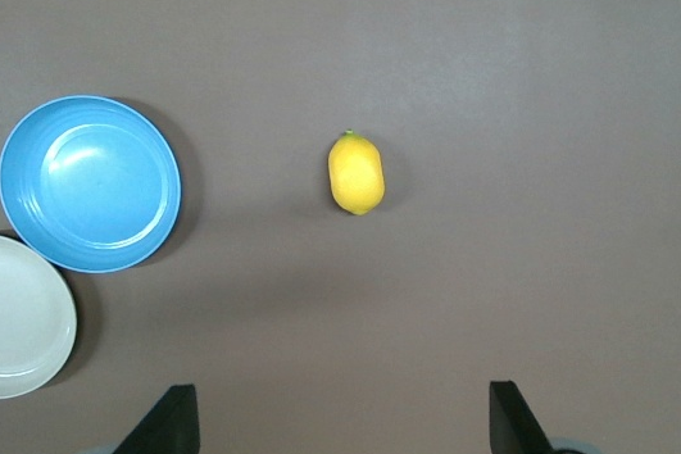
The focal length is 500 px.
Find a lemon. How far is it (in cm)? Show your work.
Position in the image: (355, 173)
Endpoints: (350, 130), (361, 215)
Apparent size = √((361 - 350)² + (215 - 130)²) = 86 px
Real size ≈ 9.4 cm
Distance = focal length · real size / apparent size = 500 · 9.4 / 86 = 54.7 cm
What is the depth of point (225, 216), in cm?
57.7
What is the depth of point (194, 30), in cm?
54.6
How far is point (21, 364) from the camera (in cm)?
58.1
